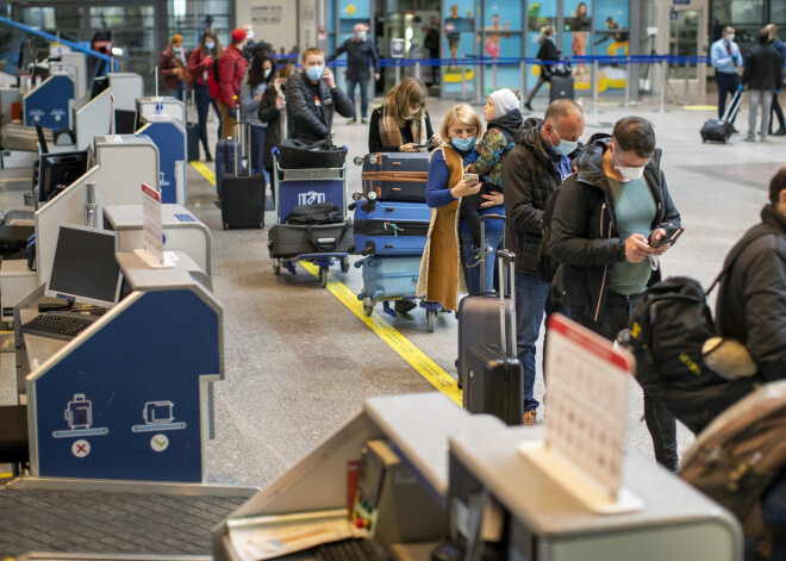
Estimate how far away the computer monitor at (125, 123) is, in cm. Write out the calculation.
Edges: (125, 109), (125, 134)
Physical size ≈ 24.8 cm
Size in the image = 134 − 109 = 25 px
Focal length ≈ 1130 px
Distance from the camera = focal length × physical size / size in the image = 1130 × 24.8 / 25 = 1121.0 cm
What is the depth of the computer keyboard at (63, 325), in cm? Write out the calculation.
Edges: (23, 324), (88, 326)
Physical size ≈ 32.1 cm
Size in the image = √((88 − 23)² + (326 − 324)²) = 65 px
Distance from the camera = focal length × physical size / size in the image = 1130 × 32.1 / 65 = 558.0 cm
